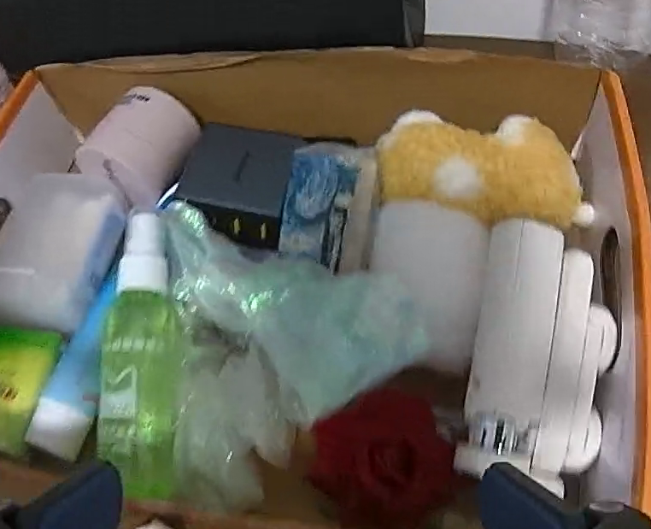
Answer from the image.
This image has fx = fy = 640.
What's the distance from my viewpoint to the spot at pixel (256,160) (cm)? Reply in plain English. The z-distance from the camera to the spot at pixel (256,160) is 31.5 cm.
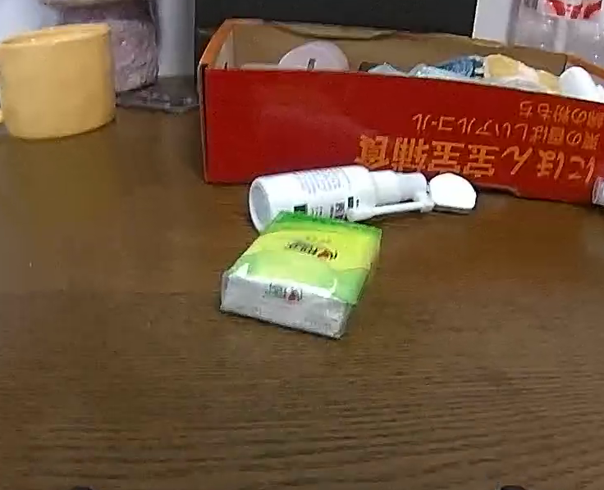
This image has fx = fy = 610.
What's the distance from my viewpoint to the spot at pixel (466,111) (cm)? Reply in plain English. The z-distance from the camera to the spot at pixel (466,111) is 33.6 cm.
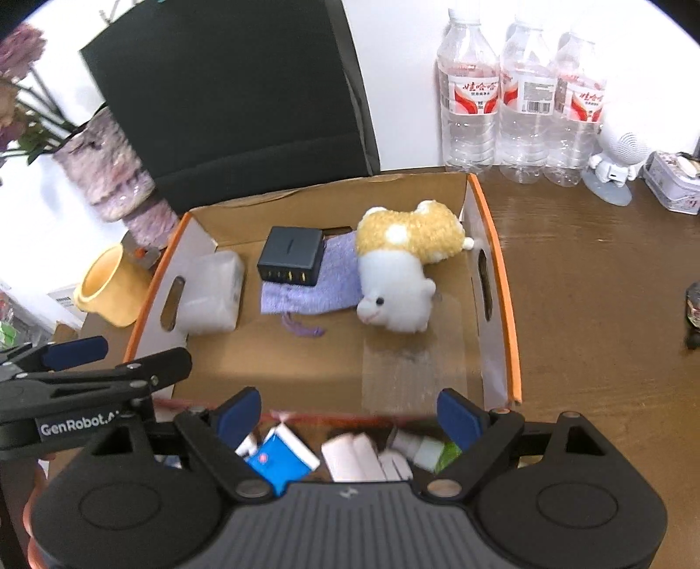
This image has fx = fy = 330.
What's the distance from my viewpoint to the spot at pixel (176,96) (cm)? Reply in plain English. The z-distance from the camera to the spot at pixel (176,96) is 21.8 cm.
